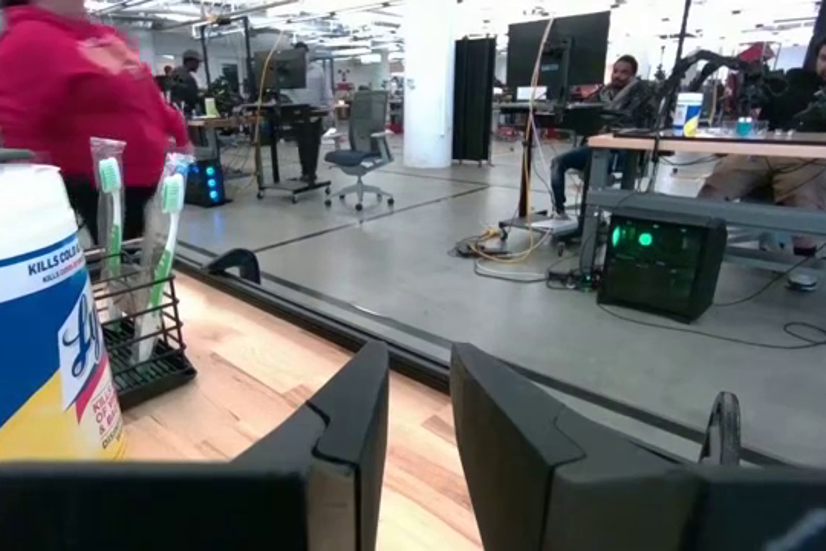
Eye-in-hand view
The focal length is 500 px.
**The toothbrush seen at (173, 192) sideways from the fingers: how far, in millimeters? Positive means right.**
-170

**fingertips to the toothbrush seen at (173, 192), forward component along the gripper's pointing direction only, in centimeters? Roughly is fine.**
29

